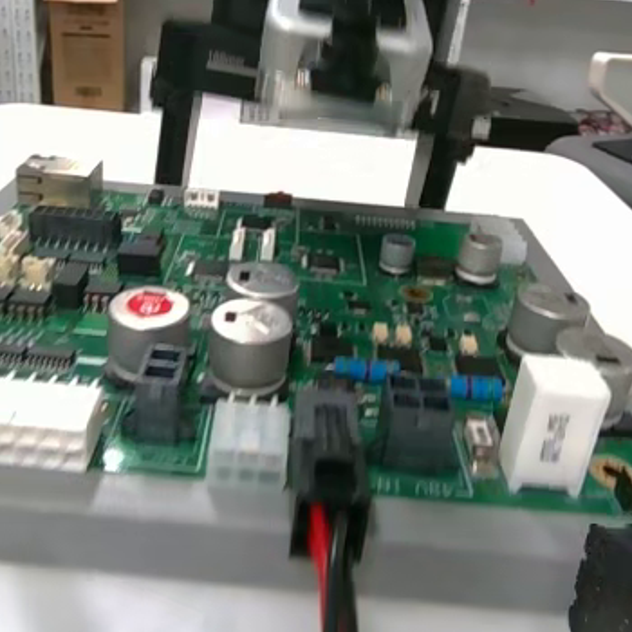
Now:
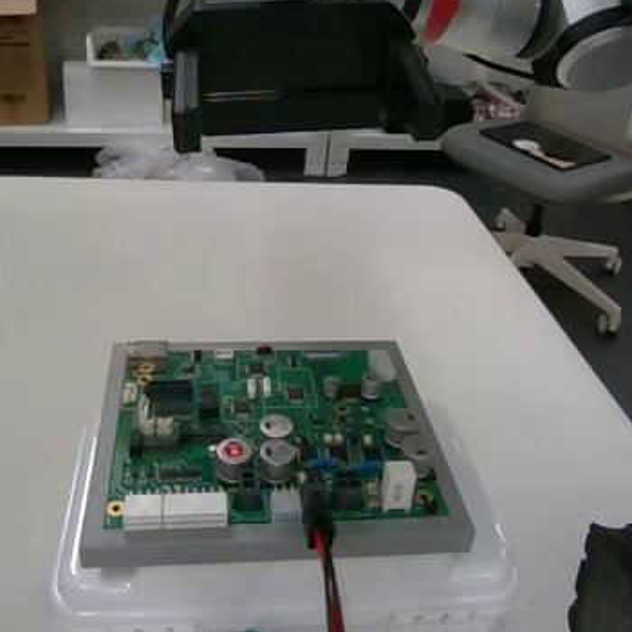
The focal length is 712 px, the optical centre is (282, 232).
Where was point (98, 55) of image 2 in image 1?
hidden
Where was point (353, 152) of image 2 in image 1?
hidden
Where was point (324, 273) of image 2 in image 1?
hidden
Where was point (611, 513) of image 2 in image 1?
out of view
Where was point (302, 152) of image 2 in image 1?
hidden
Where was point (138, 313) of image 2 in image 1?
hidden
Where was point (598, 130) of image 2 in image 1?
out of view
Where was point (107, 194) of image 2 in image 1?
[141, 132]
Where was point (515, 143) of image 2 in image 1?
out of view
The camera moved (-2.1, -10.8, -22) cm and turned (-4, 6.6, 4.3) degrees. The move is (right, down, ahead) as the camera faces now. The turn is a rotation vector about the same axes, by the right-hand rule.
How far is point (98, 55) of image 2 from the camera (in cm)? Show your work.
Match in image 1: hidden, so can't triangulate
Depth ~ 256.5 cm
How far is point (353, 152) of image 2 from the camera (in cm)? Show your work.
Match in image 1: hidden, so can't triangulate
Depth ~ 283.4 cm
